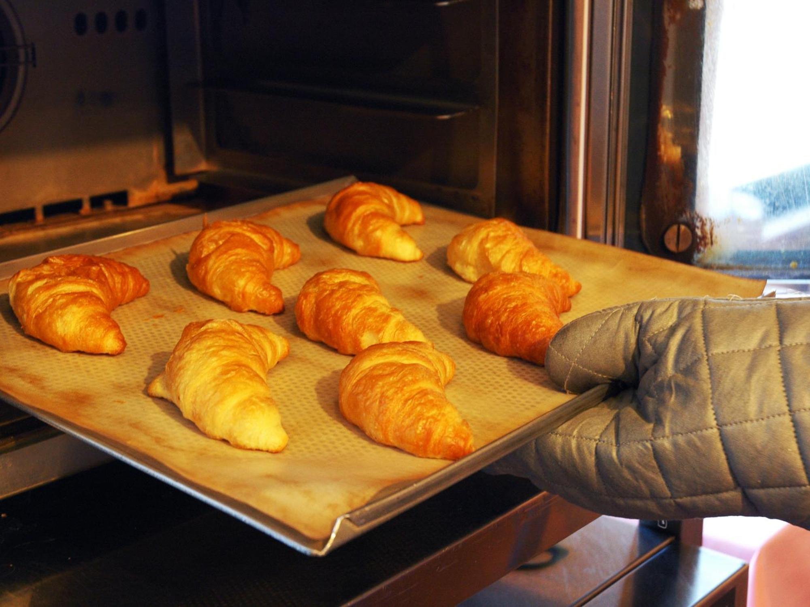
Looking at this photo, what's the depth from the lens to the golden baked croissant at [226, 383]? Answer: 39.5 in
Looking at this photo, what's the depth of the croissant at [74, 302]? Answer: 43.7 in
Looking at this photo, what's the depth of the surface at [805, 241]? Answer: 50.8 in
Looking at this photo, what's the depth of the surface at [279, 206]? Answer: 56.5 in
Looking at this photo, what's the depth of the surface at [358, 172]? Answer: 60.9 in
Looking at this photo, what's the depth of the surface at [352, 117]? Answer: 59.7 in
